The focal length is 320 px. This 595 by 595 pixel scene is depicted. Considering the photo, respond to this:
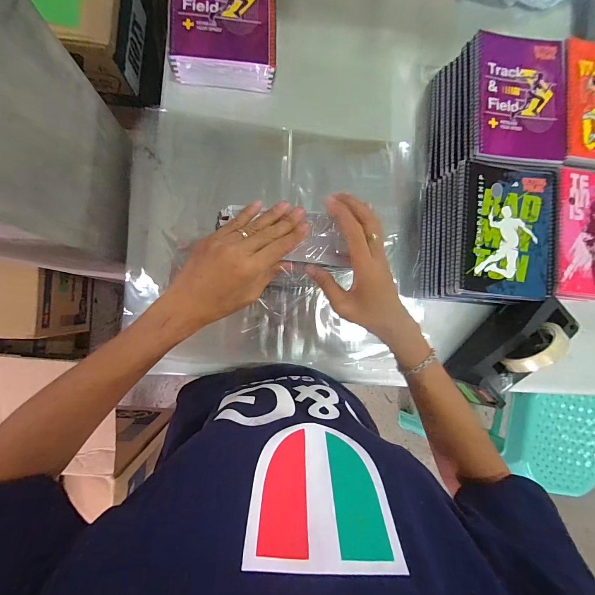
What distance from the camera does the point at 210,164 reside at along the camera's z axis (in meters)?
0.507

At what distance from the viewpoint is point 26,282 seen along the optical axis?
0.908m

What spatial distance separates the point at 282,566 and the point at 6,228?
0.466 metres

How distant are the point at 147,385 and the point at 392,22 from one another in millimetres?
1277

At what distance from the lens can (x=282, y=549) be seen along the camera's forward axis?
7.47 inches

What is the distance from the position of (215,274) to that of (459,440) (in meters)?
0.306

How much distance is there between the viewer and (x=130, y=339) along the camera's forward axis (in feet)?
0.947

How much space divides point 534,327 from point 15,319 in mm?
1225

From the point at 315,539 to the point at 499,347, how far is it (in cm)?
42.7

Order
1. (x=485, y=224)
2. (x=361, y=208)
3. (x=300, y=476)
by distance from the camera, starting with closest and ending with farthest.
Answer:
(x=300, y=476) → (x=361, y=208) → (x=485, y=224)

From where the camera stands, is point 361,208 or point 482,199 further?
point 482,199

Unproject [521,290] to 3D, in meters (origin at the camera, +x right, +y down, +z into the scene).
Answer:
(0.334, -0.011, 0.470)

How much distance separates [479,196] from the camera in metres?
0.471

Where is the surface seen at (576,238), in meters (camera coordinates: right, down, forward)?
(0.428, -0.090, 0.484)

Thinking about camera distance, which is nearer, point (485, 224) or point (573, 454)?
point (485, 224)

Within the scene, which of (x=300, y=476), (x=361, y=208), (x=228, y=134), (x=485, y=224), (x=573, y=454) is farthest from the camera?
(x=573, y=454)

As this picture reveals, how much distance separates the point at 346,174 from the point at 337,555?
507 millimetres

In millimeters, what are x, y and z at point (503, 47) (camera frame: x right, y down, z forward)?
(310, -376, 475)

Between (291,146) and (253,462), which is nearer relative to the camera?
(253,462)

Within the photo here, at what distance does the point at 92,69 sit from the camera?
0.648 m

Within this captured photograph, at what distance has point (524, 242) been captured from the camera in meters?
0.473

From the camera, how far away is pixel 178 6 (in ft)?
1.507

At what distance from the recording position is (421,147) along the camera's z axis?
55.6 cm
